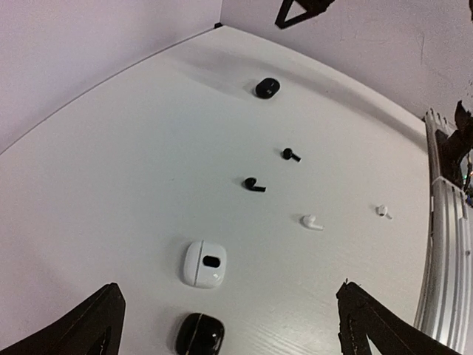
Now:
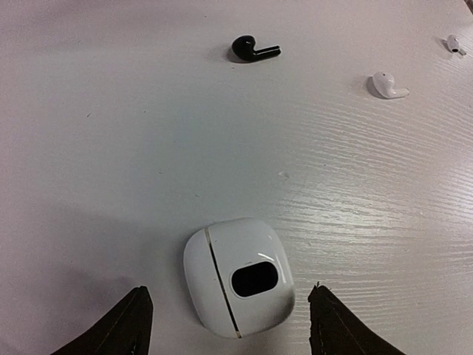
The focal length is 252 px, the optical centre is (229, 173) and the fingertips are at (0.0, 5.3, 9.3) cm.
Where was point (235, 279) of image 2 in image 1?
[204, 258]
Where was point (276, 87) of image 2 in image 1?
[254, 205]
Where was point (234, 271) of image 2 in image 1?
[206, 255]
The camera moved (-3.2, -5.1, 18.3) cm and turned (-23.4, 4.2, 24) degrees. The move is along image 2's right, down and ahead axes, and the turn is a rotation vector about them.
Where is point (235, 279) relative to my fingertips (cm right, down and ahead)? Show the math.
Same point in image 1: (204, 258)
Lens distortion: small
With the camera's turn undone = (204, 258) rotated by (23.4, -4.2, -24) degrees = (202, 161)
Disparity in y = 161 − 279 = -118 px
Pixels from centre = 161 − 173 = -12 px
Depth = (focal length × move down − pixels from centre × move ahead) / disparity = (252 × (-5.1) − (-12) × 18.3) / (-118) = (-1285.2 − (-219.6)) / (-118) = -1065.6 / (-118) = 9.0 cm
Right of the camera ≈ 0.2 cm
Down from the camera ≈ 4.1 cm
Offset = (right, down, depth) − fingertips = (0.2, 4.1, 9.0) − (0.0, 5.3, 9.3) = (0.2, -1.2, -0.3) cm
Is that point where the fingertips would close? maybe
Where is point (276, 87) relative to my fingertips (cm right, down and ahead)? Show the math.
Same point in image 1: (254, 205)
Lens distortion: small
With the camera's turn undone = (254, 205) rotated by (23.4, -4.2, -24) degrees = (226, 93)
Disparity in x = 226 − 276 = -50 px
Pixels from centre = 226 − 229 = -3 px
Depth = (focal length × move right − pixels from centre × move ahead) / disparity = (252 × (-3.2) − (-3) × 18.3) / (-50) = (-806.4 − (-54.9)) / (-50) = -751.5 / (-50) = 15.0 cm
Right of the camera ≈ 3.0 cm
Down from the camera ≈ -5.4 cm
Offset = (right, down, depth) − fingertips = (3.0, -5.4, 15.0) − (0.0, 5.3, 9.3) = (3.0, -10.7, 5.7) cm
Is that point where the fingertips would close? no
